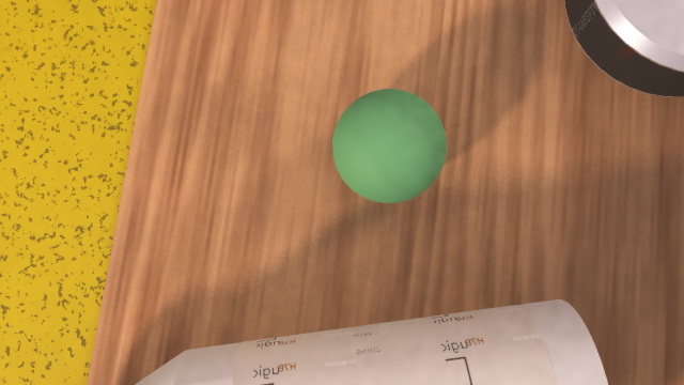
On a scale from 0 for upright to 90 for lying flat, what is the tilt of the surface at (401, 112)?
68°
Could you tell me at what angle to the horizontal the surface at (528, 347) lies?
38°
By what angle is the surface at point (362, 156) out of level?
38°
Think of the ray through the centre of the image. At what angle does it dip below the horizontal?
80°
